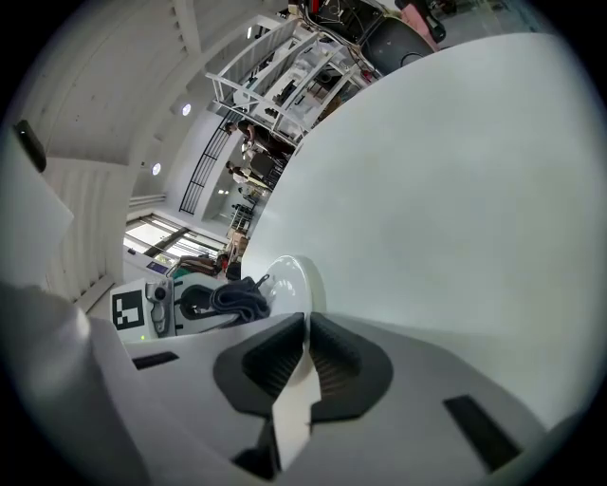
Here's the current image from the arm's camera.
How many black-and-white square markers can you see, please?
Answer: There is one black-and-white square marker.
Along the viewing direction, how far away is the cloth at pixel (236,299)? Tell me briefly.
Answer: 17.3 centimeters or so.
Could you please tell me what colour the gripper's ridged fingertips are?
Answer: The gripper's ridged fingertips are black.
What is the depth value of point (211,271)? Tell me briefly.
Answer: 282.1 centimeters or so.
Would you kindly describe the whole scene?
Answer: This is a wide, fisheye view over a large white tabletop, with a gripper in the foreground and a round white object with a dark, crumpled cloth beside it. Beyond the table is a bright indoor space with white walls, windows and a white metal rack. A few people can be seen in the background.
